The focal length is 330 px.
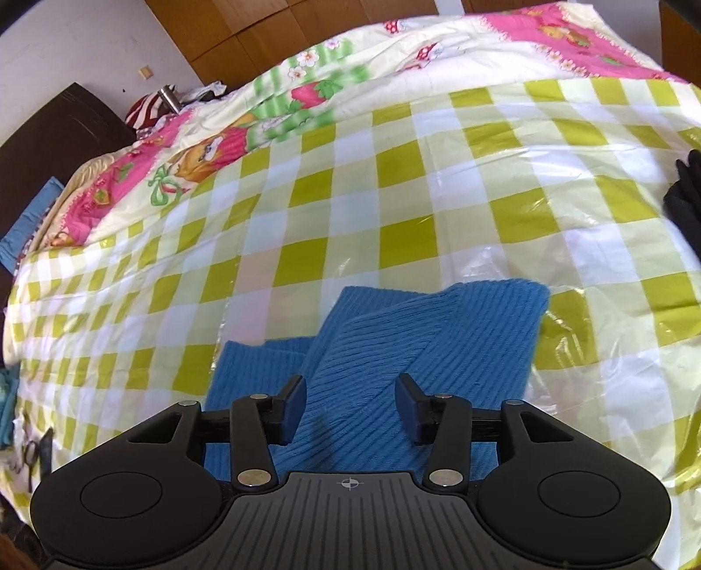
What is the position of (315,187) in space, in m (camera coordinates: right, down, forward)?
(-0.045, -0.145, 0.387)

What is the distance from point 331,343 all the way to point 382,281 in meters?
0.080

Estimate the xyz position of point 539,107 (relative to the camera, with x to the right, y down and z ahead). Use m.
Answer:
(0.235, -0.245, 0.304)

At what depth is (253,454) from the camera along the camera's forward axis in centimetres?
6.4

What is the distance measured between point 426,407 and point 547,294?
0.154 meters

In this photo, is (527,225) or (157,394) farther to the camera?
(157,394)

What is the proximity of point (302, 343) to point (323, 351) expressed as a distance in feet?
0.103

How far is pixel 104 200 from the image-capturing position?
0.770 m

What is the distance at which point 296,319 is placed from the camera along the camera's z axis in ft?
0.982

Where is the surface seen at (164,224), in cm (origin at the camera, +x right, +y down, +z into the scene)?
(-34.4, -14.5, 51.8)

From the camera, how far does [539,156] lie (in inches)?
10.53

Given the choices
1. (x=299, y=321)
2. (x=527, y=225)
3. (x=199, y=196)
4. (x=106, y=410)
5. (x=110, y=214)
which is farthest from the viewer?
(x=110, y=214)

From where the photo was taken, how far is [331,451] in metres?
0.174

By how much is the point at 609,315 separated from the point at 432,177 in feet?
0.729

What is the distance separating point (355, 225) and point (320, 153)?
0.157m

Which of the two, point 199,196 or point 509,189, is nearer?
point 509,189

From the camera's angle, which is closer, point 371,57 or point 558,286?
point 558,286

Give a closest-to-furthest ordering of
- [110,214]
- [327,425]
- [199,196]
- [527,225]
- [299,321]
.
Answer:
[327,425]
[527,225]
[299,321]
[199,196]
[110,214]

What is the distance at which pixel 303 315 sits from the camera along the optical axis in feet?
0.981

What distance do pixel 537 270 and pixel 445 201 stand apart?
119 mm

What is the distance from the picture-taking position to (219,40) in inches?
59.73

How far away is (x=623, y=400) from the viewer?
0.154 meters

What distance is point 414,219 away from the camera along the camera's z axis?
0.309 m
